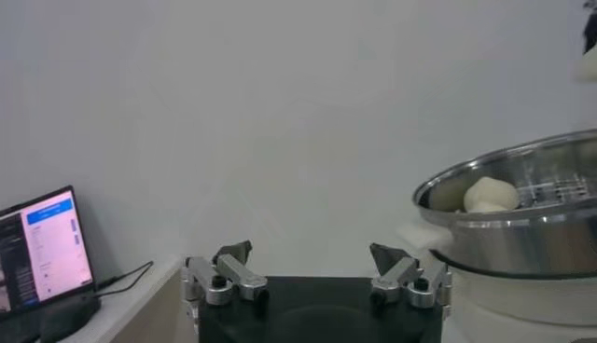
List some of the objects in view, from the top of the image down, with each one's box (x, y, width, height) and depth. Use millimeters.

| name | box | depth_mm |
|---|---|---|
| metal steamer pot | [413, 130, 184, 150] | 283 |
| black laptop | [0, 185, 95, 157] | 686 |

